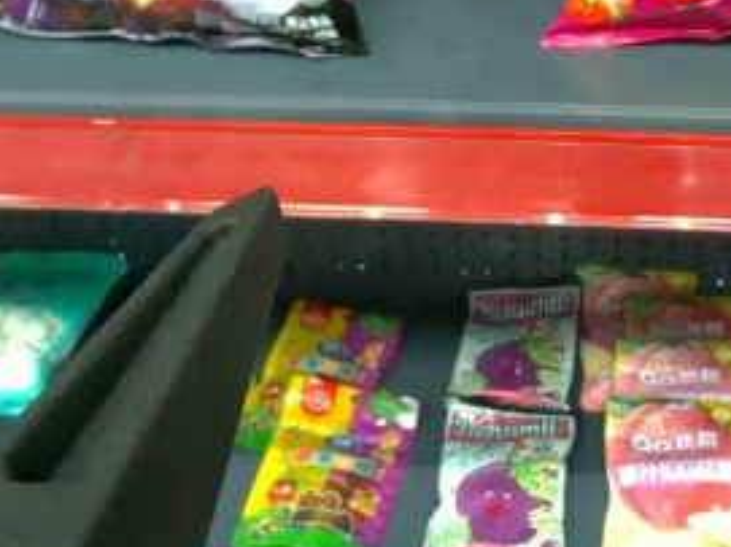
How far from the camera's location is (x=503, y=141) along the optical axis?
0.364 meters

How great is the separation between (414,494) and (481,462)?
0.059 metres

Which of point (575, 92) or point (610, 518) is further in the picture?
point (610, 518)

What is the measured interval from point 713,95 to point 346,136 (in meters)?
0.158

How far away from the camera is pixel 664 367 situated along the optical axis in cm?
73.3

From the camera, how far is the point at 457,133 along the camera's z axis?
0.370m

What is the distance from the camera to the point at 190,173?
1.349 feet

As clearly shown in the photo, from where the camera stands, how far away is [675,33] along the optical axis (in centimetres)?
39.2

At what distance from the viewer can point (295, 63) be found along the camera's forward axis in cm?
42.4

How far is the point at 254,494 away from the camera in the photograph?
0.732m

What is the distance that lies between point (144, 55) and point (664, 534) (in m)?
0.487

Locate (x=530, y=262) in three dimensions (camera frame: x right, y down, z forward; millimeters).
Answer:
(160, -10, 843)

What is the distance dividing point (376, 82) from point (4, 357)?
2.074ft

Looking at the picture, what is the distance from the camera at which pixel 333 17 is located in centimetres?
41.4

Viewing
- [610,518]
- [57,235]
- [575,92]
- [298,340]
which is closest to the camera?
[575,92]

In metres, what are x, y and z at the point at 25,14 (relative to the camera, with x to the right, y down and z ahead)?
(-0.160, -0.126, 0.473)

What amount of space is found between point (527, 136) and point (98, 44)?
0.748 feet

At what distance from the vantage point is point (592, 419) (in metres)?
0.728

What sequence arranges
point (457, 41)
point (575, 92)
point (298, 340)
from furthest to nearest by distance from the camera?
point (298, 340) > point (457, 41) > point (575, 92)

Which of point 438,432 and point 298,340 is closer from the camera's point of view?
point 438,432

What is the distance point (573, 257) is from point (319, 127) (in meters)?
0.496

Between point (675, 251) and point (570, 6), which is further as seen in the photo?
point (675, 251)

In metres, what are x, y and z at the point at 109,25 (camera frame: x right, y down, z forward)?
(-0.118, -0.119, 0.456)
